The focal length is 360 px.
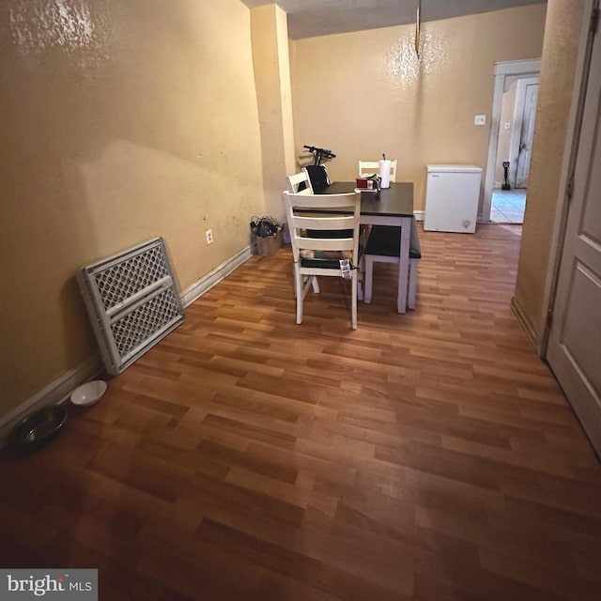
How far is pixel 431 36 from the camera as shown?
4.08 m

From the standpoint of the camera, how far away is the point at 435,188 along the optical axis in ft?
14.0

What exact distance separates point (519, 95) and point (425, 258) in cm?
560

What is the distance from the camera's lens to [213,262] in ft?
10.5

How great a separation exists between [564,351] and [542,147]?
1.17 m

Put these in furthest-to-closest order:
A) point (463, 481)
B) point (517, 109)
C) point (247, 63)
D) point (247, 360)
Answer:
point (517, 109), point (247, 63), point (247, 360), point (463, 481)

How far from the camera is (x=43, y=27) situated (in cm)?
165

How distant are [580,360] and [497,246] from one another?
2.59 metres

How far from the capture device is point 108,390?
192cm

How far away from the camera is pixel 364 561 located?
43.5 inches

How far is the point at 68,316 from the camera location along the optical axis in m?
1.88

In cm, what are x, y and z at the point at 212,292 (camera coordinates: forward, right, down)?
(305, -74, -7)

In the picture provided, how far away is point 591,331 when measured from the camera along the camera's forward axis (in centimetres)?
148

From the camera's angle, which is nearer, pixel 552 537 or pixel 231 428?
pixel 552 537

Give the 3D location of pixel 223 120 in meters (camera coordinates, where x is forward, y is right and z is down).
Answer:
(3.21, -0.68, -1.60)

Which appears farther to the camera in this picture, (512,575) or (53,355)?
(53,355)

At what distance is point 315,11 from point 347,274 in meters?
3.09

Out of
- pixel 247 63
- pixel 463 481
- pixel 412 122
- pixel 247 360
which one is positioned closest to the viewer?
pixel 463 481

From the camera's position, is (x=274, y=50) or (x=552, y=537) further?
(x=274, y=50)

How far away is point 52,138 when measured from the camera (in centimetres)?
174

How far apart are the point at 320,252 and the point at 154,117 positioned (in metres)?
1.40

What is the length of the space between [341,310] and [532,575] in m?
1.78

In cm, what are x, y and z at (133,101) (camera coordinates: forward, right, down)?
(220, -102, -121)
